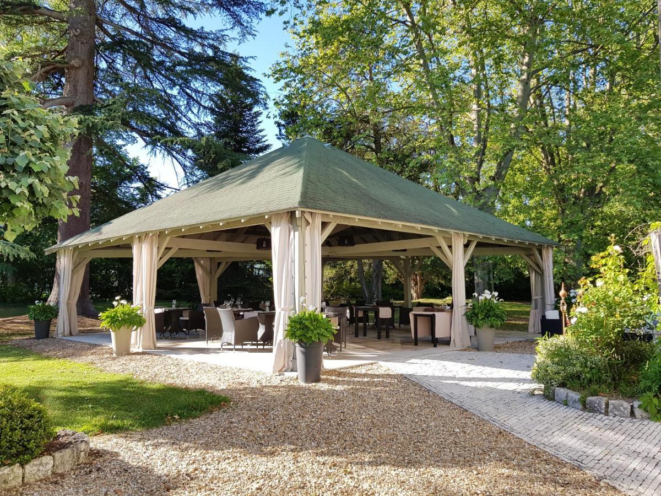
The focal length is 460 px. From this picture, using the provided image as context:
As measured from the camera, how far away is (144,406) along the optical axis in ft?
16.7

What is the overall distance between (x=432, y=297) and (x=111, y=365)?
2235 cm

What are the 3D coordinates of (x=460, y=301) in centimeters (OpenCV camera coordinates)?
(278, 114, 981)

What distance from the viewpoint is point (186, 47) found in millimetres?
17656

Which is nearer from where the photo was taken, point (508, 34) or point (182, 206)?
point (182, 206)

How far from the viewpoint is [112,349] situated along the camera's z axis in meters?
9.27

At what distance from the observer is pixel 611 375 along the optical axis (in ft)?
17.3

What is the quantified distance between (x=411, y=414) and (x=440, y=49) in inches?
559

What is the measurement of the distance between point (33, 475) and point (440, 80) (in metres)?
15.0

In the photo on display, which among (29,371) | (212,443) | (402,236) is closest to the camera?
(212,443)

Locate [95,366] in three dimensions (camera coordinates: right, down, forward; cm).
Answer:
(-395, 199, 769)

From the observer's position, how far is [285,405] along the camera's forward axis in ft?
16.7

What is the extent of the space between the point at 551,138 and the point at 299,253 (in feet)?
36.4

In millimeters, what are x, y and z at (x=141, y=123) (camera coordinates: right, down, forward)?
(-5984, -3946, 14469)

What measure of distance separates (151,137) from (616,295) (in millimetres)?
15565

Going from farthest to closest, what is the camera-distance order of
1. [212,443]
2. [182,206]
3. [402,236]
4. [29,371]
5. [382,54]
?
[382,54]
[402,236]
[182,206]
[29,371]
[212,443]

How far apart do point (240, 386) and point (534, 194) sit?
12661 millimetres

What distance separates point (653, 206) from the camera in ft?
43.4

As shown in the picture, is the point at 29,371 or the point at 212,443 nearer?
the point at 212,443

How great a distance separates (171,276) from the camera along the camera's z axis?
2109cm

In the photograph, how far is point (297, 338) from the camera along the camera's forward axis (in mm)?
6273

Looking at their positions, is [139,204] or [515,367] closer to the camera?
[515,367]

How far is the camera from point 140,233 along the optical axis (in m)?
9.45
